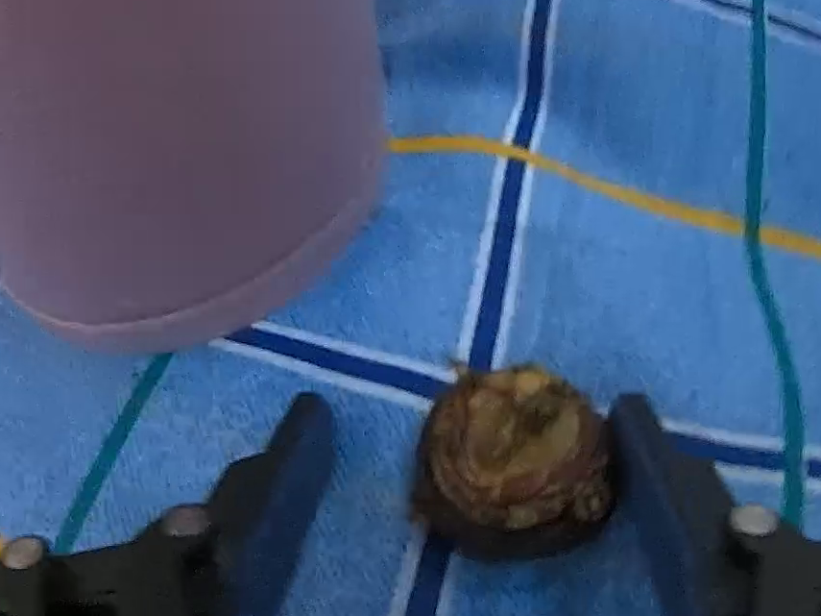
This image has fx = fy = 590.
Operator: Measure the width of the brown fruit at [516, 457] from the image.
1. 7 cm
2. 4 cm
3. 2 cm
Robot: 2
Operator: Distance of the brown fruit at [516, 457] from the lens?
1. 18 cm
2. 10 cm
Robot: 2
